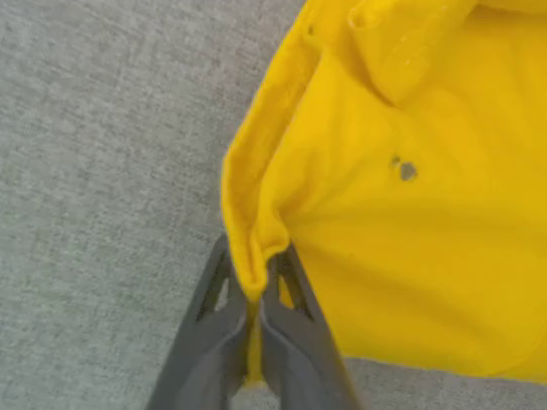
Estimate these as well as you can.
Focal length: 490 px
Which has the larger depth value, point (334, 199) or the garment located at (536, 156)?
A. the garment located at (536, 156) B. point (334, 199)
A. the garment located at (536, 156)

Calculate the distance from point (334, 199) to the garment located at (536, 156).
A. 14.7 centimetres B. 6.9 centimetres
B. 6.9 centimetres

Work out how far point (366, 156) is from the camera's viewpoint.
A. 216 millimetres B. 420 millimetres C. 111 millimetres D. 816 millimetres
C. 111 millimetres

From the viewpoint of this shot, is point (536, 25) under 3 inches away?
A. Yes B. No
B. No

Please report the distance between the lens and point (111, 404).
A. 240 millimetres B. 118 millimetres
B. 118 millimetres

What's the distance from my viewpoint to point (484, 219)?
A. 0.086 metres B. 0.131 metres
B. 0.131 metres

